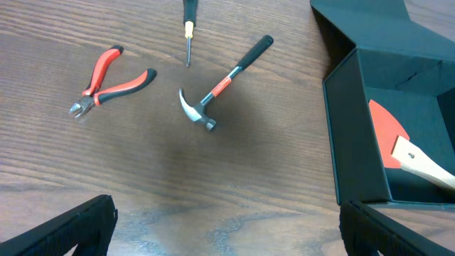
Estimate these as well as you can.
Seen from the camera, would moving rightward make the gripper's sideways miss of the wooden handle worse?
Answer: no
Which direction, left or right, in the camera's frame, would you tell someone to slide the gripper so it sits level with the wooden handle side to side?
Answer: right
